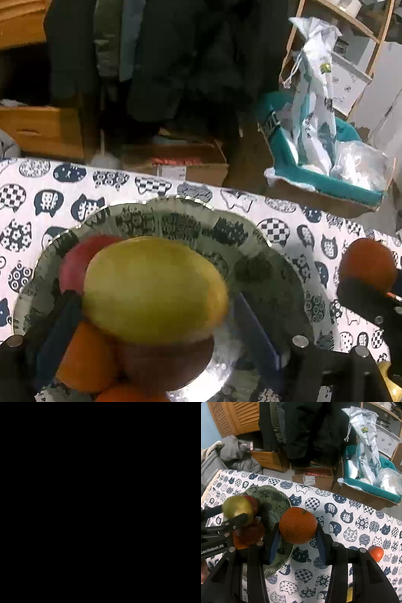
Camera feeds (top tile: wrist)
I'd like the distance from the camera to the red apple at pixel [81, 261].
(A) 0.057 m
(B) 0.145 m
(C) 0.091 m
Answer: B
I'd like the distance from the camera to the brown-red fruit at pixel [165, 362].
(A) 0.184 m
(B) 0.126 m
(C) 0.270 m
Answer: B
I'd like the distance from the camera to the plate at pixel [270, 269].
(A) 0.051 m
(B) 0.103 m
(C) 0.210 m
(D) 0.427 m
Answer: C
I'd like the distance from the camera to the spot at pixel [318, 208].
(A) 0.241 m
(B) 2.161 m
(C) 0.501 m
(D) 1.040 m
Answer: C
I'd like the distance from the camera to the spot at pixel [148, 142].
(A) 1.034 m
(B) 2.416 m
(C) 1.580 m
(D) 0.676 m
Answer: D
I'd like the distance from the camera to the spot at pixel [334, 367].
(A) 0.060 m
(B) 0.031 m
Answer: A
